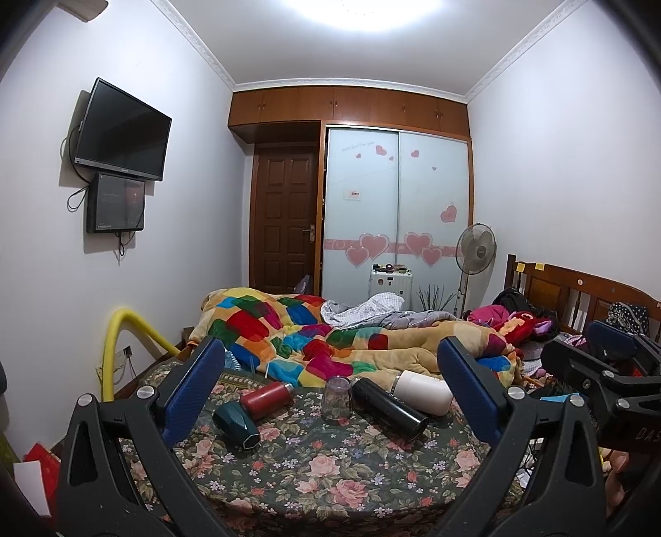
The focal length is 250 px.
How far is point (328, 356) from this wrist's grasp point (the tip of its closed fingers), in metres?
0.815

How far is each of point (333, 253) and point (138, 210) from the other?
5.778 feet

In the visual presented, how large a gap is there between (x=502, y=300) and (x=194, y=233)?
8.010ft

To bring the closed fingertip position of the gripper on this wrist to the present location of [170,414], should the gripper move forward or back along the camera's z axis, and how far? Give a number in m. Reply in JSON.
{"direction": "back", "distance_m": 0.069}

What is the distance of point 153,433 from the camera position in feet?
0.154

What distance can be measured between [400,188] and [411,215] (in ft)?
0.952

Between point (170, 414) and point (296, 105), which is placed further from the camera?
point (296, 105)

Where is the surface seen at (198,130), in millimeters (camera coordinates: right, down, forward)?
(-1156, -1181, 1758)

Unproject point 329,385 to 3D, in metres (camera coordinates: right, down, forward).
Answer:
(-0.004, 0.255, 0.504)

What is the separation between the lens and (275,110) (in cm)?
226.2

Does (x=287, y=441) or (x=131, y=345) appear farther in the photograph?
(x=131, y=345)

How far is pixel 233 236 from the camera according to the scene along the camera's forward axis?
2.843 meters

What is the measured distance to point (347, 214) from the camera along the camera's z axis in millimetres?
2412

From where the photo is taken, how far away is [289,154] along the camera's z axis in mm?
2960

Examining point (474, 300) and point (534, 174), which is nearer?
point (534, 174)

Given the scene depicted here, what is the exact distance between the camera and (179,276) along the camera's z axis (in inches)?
68.86

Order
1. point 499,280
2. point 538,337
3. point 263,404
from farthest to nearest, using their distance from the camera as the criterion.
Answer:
point 499,280, point 538,337, point 263,404

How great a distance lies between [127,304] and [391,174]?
2433 millimetres

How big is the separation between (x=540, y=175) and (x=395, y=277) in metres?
1.444

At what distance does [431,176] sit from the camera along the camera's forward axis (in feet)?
7.568

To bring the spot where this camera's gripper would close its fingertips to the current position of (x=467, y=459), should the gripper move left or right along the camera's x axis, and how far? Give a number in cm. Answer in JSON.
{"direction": "right", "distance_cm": 26.5}

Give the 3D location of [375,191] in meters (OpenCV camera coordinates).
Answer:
(0.428, -0.729, 2.367)

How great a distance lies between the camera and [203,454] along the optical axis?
0.343m

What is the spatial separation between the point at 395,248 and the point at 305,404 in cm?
206.3

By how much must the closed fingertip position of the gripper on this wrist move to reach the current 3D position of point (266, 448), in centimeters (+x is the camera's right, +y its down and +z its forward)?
(-12.8, 32.2, 26.2)

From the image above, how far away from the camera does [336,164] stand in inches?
92.66

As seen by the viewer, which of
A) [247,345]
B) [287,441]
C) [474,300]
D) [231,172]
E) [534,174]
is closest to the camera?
[287,441]
